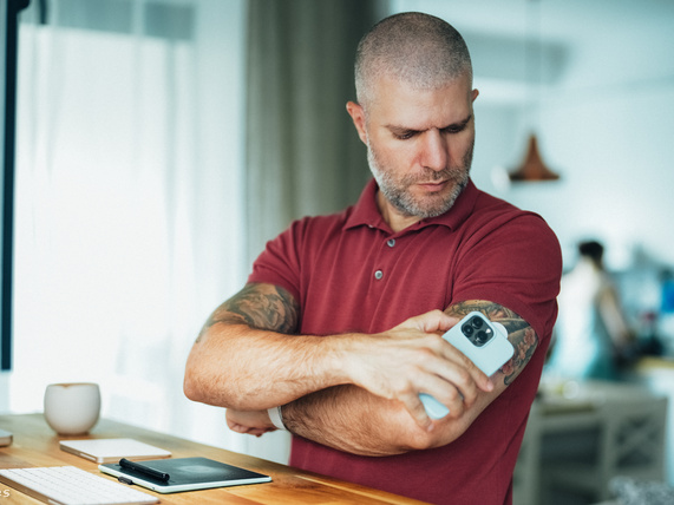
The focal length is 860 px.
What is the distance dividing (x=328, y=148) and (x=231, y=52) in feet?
1.63

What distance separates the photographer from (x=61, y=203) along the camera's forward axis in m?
2.81

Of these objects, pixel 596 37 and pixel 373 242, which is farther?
pixel 596 37

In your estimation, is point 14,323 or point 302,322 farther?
point 14,323

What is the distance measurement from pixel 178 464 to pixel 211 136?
2006 mm

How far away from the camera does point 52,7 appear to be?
285cm

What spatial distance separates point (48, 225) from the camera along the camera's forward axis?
278 cm

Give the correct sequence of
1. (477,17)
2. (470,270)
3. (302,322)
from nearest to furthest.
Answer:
(470,270), (302,322), (477,17)

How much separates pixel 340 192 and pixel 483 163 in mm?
3834

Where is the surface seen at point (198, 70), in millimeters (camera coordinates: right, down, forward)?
(-494, -653, 3102)

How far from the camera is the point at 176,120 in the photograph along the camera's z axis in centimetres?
306

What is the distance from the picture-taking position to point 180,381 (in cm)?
304

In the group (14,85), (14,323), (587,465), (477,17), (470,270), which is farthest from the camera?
(477,17)

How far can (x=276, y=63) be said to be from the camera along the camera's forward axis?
10.4 ft

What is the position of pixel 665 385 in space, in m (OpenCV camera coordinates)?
(2.03, 0.82, 5.33)

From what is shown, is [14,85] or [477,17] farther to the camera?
[477,17]

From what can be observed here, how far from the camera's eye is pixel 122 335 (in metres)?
2.93

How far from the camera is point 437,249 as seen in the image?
151cm

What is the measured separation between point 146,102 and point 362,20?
0.91m

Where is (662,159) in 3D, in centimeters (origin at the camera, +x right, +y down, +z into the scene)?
(204, -58, 538)

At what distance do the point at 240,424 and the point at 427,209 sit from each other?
19.8 inches

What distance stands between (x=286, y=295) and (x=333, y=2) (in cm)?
192

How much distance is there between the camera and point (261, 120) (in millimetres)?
3166
